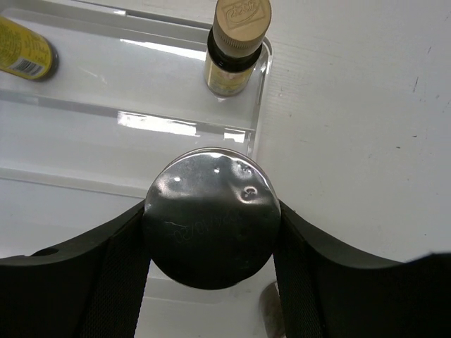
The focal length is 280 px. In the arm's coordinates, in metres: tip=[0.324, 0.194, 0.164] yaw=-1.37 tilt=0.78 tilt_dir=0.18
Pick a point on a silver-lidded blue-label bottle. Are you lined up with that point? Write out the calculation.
Silver-lidded blue-label bottle: at (209, 211)
Spot straight below the gripper: (214, 203)
Offset right in the picture ~ -0.001 m
Offset up in the picture ~ 0.003 m
Picture right, in the arm's axes = (cos(yaw), sin(yaw)) = (cos(-1.37), sin(-1.37)) = (0.199, -0.980)
Picture up, in the arm's axes = (-sin(yaw), cos(yaw)) = (0.980, 0.199)
Move = offset right * picture right + offset up * picture up = -0.001 * (0.199, -0.980) + 0.003 * (0.980, 0.199) = (0.003, 0.002) m
Goal = tip + move = (0.324, 0.194) + (0.003, 0.002) = (0.327, 0.196) m
Distance to move = sqrt(0.003**2 + 0.002**2) = 0.004 m
Lined up (within 0.02 m)? 0.004 < 0.02, so yes
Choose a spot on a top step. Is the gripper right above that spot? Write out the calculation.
Top step: at (127, 63)
Spot straight below the gripper: (214, 203)
Offset right in the picture ~ -0.092 m
Offset up in the picture ~ 0.113 m
Picture right, in the arm's axes = (cos(yaw), sin(yaw)) = (cos(-1.37), sin(-1.37)) = (0.199, -0.980)
Picture up, in the arm's axes = (-sin(yaw), cos(yaw)) = (0.980, 0.199)
Move = offset right * picture right + offset up * picture up = -0.092 * (0.199, -0.980) + 0.113 * (0.980, 0.199) = (0.092, 0.113) m
Goal = tip + move = (0.324, 0.194) + (0.092, 0.113) = (0.416, 0.307) m
Distance to move = sqrt(0.092**2 + 0.113**2) = 0.146 m
Lined up (within 0.02 m)? 0.146 >= 0.02, so no
